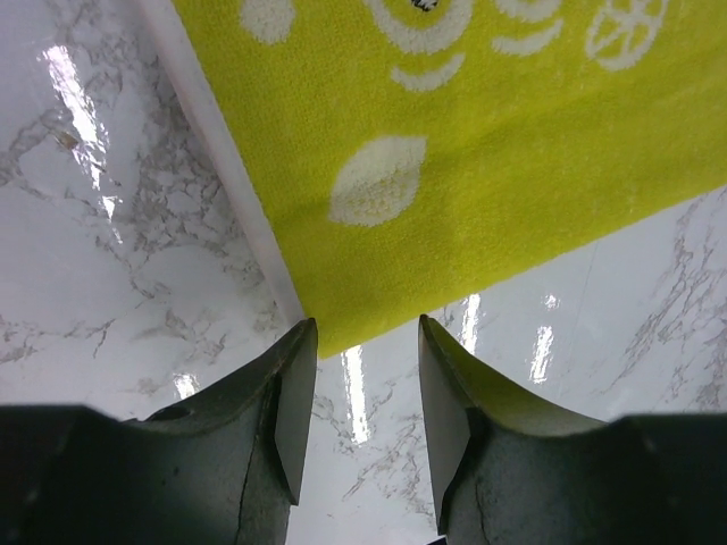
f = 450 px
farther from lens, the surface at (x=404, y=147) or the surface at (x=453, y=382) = the surface at (x=404, y=147)
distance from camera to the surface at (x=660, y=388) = 32.0 centimetres
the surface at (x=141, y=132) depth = 12.3 centimetres
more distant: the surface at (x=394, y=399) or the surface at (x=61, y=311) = the surface at (x=394, y=399)
